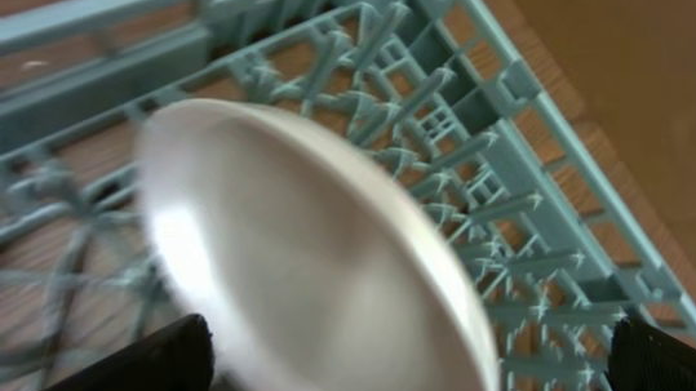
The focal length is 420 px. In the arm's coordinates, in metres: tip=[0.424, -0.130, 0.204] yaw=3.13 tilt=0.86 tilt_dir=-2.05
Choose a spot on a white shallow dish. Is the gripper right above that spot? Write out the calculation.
White shallow dish: at (314, 266)
Where the gripper would land: (292, 328)
Offset right in the picture ≈ -0.002 m
Offset up in the picture ≈ 0.024 m
Picture right, in the arm's axes = (cos(yaw), sin(yaw)) = (cos(3.13), sin(3.13)) = (-1.000, 0.012)
Picture up, in the arm's axes = (-sin(yaw), cos(yaw)) = (-0.012, -1.000)
Move = offset right × picture right + offset up × picture up = -0.002 × (-1.000, 0.012) + 0.024 × (-0.012, -1.000) = (0.002, -0.024) m
Target = tip + move = (0.424, -0.130) + (0.002, -0.024) = (0.426, -0.154) m
Distance to move = √(0.002² + (-0.024)²) = 0.024 m
Lined up (within 0.02 m)? 0.024 ≥ 0.02, so no
